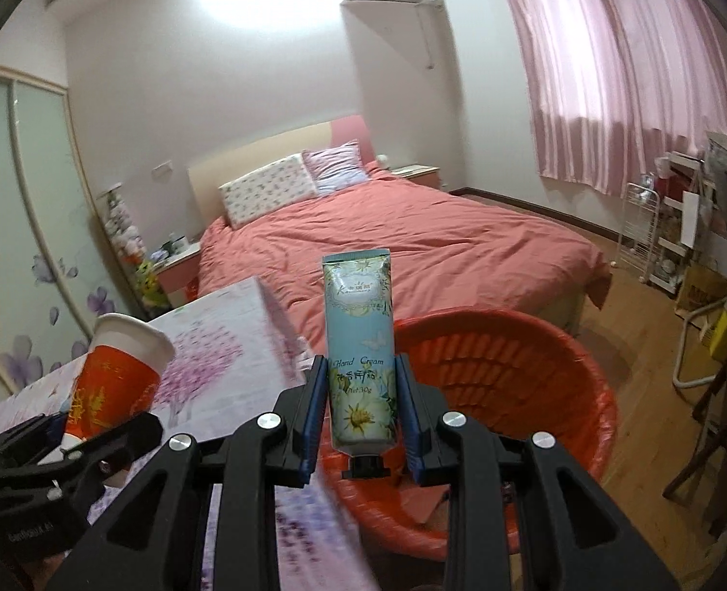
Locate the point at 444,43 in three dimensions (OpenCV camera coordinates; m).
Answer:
(0.834, -2.582, 2.156)

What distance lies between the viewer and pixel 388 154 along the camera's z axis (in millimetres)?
2494

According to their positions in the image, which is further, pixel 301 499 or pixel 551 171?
pixel 551 171

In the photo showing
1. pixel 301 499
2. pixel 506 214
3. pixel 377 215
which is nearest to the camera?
pixel 301 499

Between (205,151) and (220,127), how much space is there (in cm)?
22.1

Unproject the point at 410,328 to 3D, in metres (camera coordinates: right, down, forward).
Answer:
(0.054, 0.038, 0.338)

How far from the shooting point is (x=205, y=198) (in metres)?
1.919

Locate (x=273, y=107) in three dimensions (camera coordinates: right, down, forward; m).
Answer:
(-0.710, -1.464, 1.917)

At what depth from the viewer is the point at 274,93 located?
1.869m

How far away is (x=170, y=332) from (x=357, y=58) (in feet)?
8.661

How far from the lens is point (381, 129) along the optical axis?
7.734ft

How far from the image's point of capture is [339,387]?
106 mm

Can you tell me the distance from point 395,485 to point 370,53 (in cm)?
291.4

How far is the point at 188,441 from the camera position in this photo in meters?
0.064

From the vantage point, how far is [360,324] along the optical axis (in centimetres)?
11.6

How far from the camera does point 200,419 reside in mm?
261

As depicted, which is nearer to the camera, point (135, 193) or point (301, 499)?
point (301, 499)

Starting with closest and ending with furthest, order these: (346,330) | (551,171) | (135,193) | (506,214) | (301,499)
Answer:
(346,330) < (301,499) < (506,214) < (135,193) < (551,171)

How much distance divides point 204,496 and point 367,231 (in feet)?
4.344

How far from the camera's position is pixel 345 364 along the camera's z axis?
10.9cm

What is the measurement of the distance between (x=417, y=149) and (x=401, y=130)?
0.254m

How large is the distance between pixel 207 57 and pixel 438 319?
2.538 m
